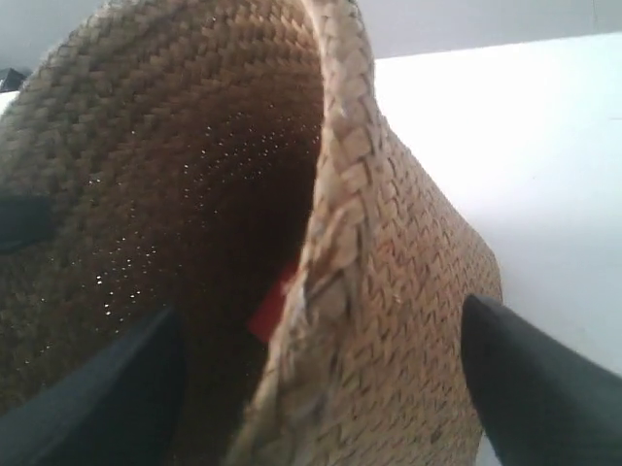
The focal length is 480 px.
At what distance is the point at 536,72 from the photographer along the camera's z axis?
373mm

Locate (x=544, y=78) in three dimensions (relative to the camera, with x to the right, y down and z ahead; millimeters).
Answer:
(178, -101, 367)

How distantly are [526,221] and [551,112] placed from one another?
0.296 ft

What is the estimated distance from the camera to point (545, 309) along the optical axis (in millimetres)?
289

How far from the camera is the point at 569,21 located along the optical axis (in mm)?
371

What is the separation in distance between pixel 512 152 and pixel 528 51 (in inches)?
3.80

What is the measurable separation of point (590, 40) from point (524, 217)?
0.155 meters

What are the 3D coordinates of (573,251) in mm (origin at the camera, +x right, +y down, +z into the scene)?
(162, 25, 296)

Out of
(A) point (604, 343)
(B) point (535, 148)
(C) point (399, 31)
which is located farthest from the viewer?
(C) point (399, 31)

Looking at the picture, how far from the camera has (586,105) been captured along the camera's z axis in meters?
0.339

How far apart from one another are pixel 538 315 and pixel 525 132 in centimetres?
13.7

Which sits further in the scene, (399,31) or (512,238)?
(399,31)

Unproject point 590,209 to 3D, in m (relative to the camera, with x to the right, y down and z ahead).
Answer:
(0.176, -0.001, 0.304)

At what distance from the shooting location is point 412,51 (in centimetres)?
45.1

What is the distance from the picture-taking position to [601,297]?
277mm

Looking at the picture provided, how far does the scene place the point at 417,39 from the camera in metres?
0.440

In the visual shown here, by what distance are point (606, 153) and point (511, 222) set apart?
0.074 m

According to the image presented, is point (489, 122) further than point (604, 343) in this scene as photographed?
Yes

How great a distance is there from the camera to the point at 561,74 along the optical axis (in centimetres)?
36.2

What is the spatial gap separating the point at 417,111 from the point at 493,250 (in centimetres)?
14.9

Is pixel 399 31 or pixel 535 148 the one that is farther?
pixel 399 31

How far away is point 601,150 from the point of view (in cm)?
31.8

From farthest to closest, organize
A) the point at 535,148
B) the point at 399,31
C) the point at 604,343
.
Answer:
the point at 399,31
the point at 535,148
the point at 604,343
